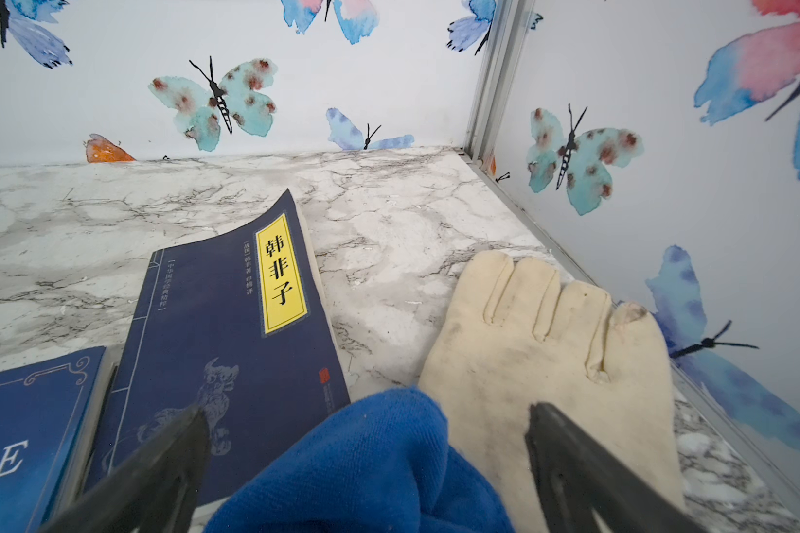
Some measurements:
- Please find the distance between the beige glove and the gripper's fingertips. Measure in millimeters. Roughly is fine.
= 159
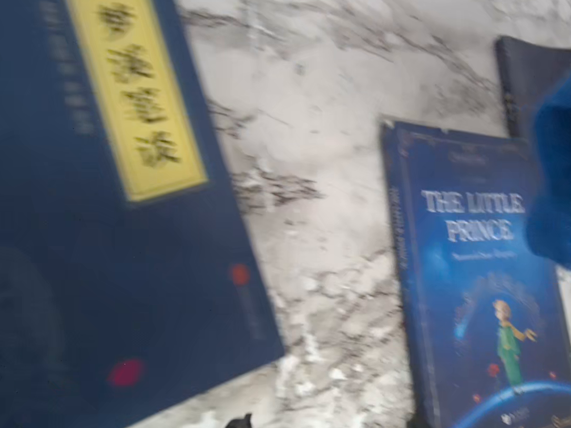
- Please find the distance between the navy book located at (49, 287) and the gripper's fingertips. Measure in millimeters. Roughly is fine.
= 111
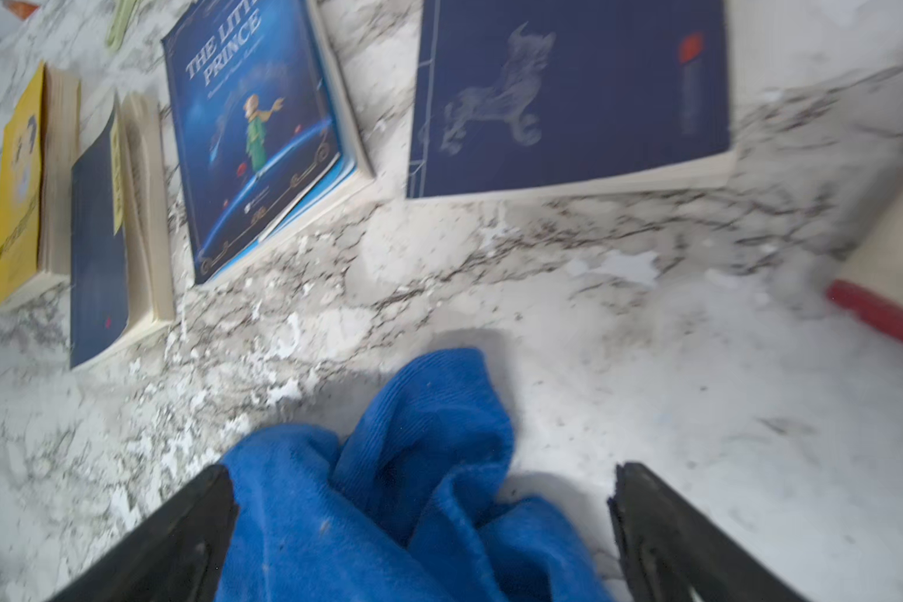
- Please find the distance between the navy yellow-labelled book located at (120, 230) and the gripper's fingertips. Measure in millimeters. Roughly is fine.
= 310
